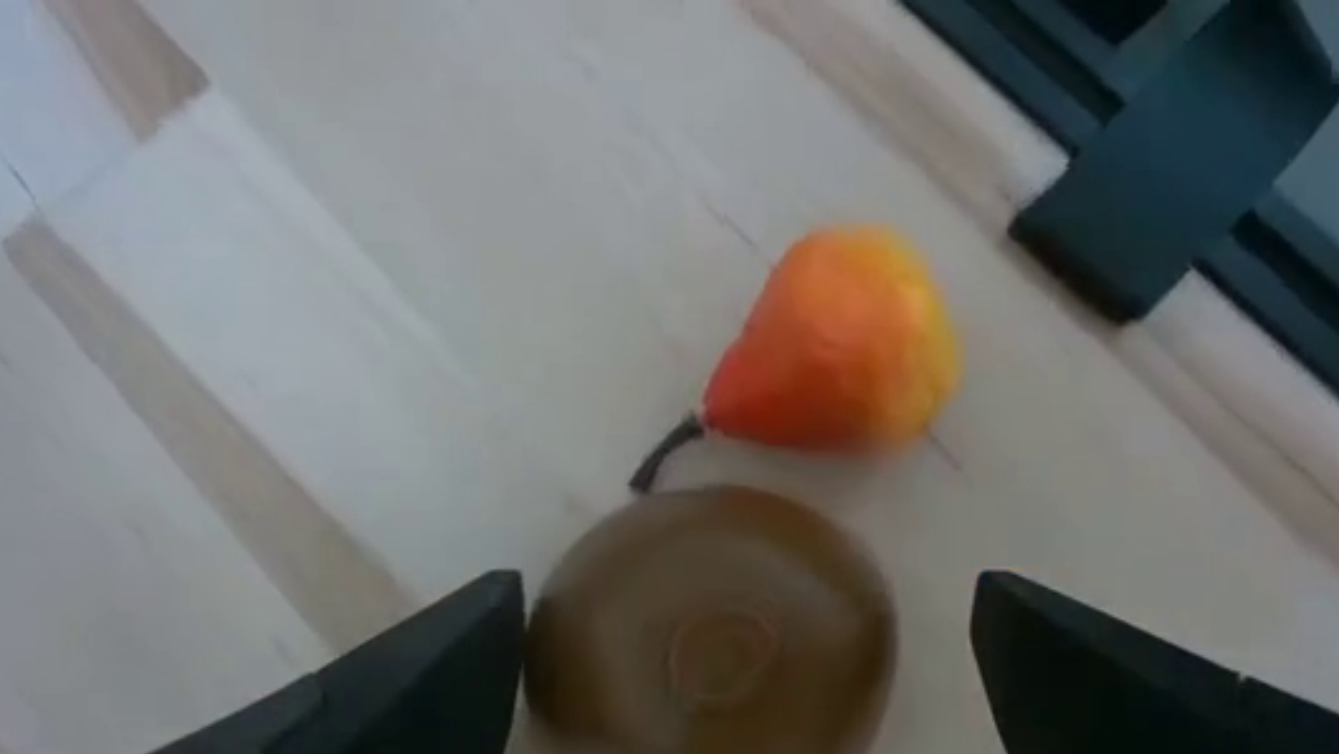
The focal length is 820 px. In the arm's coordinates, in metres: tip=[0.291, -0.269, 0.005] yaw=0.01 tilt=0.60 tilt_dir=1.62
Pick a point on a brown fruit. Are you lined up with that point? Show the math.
Brown fruit: at (715, 651)
Going straight down, the gripper lands at: (764, 606)
Error right in the image ~ -0.007 m
Error up in the image ~ -0.006 m
Image right, in the arm's axes = (cos(yaw), sin(yaw)) = (cos(0.01), sin(0.01)) = (1.000, 0.010)
Image up, in the arm's axes = (-sin(yaw), cos(yaw)) = (-0.010, 1.000)
Move = error right * image right + error up * image up = -0.007 * (1.000, 0.010) + (-0.006) * (-0.010, 1.000) = (-0.007, -0.006) m
New position = tip + move = (0.291, -0.269) + (-0.007, -0.006) = (0.284, -0.275) m
Distance to move = sqrt((-0.007)**2 + (-0.006)**2) = 0.009 m
Lined up (within 0.02 m)? 0.009 < 0.02, so yes
